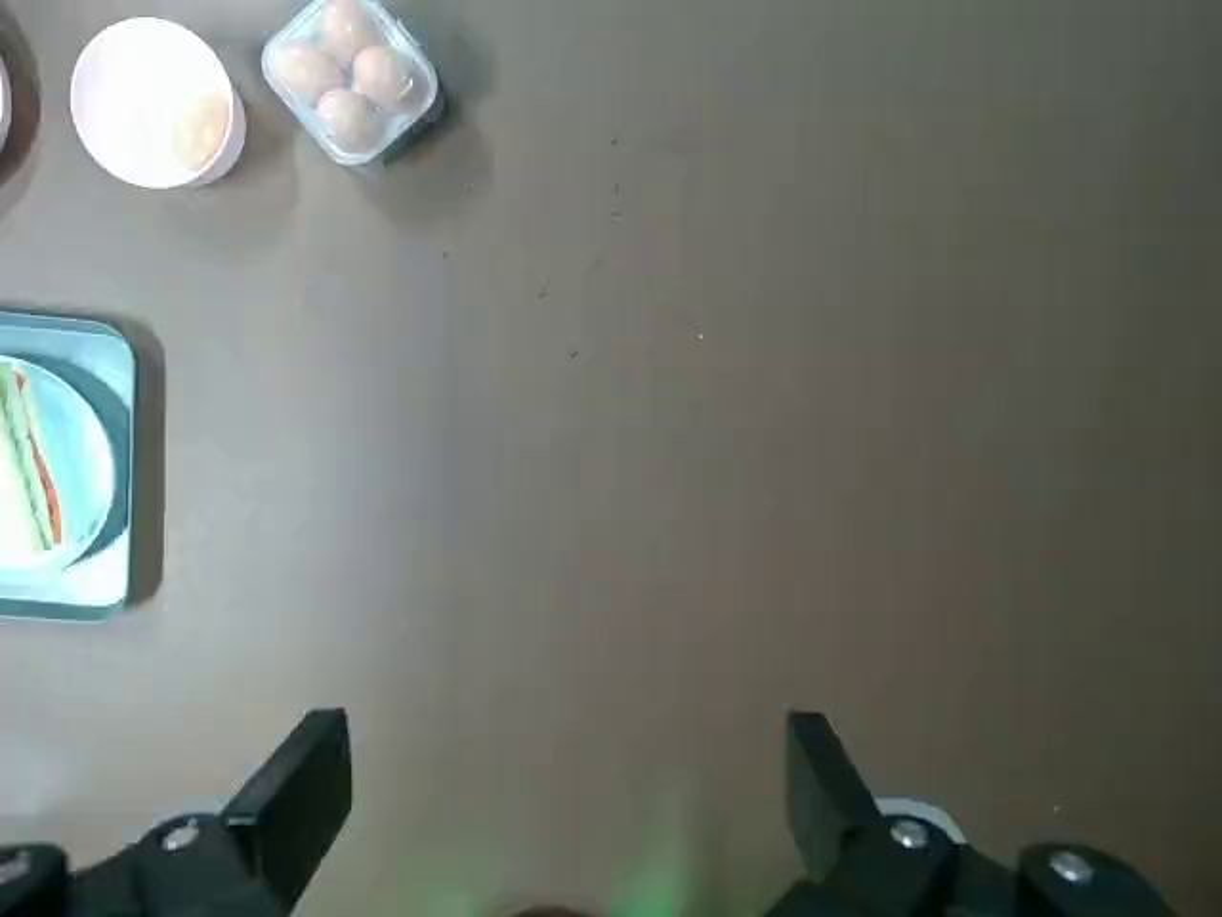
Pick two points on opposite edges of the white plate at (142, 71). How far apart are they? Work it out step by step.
Physical size ≈ 11.6 cm
Edges: (83, 142), (224, 71)
Size in pixels = √((224 - 83)² + (142 - 71)²) = 158 px
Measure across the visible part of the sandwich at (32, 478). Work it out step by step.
Physical size ≈ 13.0 cm
Edges: (32, 388), (32, 553)
Size in pixels = 553 - 388 = 165 px
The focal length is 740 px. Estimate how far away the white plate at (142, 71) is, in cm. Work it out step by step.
Distance = focal length × physical size / size in pixels = 740 × 11.6 / 158 = 54.3 cm
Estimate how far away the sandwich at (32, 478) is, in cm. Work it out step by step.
Distance = focal length × physical size / size in pixels = 740 × 13.0 / 165 = 58.3 cm
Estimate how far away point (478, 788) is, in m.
0.651
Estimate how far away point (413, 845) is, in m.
0.657
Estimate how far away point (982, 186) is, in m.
0.596
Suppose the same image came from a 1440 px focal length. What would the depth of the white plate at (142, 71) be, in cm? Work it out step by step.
Distance = focal length × physical size / size in pixels = 1440 × 11.6 / 158 = 105.7 cm
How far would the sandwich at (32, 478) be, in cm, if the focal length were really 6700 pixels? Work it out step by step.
Distance = focal length × physical size / size in pixels = 6700 × 13.0 / 165 = 527.9 cm
